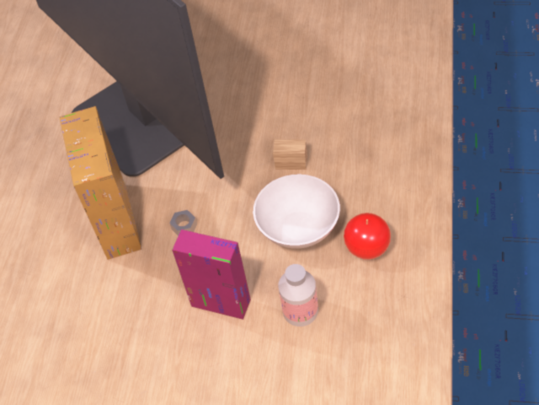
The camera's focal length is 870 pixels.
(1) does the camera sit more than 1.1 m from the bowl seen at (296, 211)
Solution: yep
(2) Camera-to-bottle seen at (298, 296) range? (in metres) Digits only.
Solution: 1.3
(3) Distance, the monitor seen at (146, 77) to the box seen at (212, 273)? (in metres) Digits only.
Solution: 0.3
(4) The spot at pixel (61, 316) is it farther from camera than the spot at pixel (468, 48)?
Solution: nope
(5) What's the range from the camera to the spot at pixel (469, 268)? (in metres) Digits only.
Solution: 2.3
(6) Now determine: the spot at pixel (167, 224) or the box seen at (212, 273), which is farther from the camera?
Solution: spot at pixel (167, 224)
